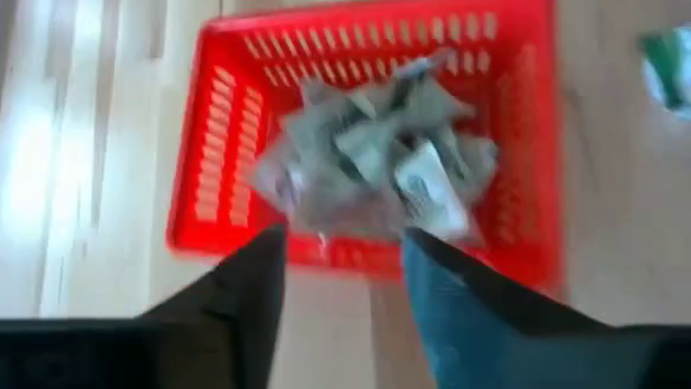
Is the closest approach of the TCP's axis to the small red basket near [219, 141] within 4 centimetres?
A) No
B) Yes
A
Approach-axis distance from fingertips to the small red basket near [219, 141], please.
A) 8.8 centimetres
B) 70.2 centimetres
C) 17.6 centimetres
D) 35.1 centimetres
A
